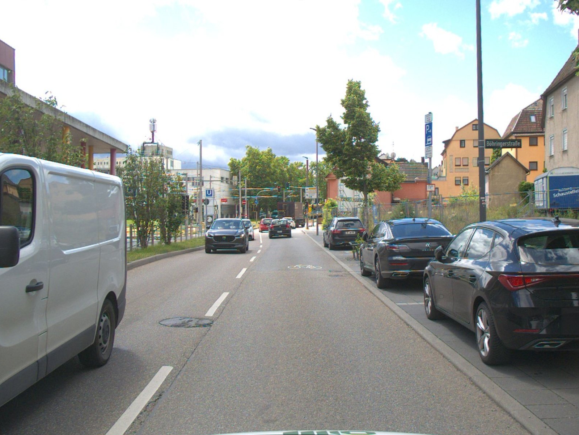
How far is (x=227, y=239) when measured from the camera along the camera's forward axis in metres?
25.8

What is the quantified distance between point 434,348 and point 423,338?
22.5 inches

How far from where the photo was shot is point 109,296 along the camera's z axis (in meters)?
5.93

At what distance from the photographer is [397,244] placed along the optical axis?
1186 centimetres

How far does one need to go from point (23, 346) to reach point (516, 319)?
4255 mm

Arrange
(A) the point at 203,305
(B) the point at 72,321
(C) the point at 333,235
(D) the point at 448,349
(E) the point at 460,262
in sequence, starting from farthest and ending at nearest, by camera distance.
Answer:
(C) the point at 333,235, (A) the point at 203,305, (E) the point at 460,262, (D) the point at 448,349, (B) the point at 72,321

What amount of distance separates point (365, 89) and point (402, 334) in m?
13.9

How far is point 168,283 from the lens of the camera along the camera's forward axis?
1337cm

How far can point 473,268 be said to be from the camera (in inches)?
262

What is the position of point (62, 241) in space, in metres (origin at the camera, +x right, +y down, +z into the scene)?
(-1.81, 0.19, 4.69)

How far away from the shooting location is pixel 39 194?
195 inches

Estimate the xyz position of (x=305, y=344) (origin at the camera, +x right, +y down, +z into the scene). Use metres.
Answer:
(0.21, 1.50, 7.27)

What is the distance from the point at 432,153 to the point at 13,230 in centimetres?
1374

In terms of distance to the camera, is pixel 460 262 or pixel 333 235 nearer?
pixel 460 262

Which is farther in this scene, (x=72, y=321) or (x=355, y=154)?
(x=355, y=154)

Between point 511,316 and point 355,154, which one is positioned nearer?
point 511,316

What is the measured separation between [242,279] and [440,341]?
315 inches

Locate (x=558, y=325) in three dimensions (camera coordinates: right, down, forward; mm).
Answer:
(2476, 945, 5334)

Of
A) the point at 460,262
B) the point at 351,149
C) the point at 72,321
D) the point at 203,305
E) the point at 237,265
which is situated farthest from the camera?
the point at 351,149

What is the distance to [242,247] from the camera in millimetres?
25983

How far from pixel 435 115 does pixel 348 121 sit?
531cm

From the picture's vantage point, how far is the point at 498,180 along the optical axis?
5402 cm

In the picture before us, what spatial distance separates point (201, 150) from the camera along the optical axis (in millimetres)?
67815
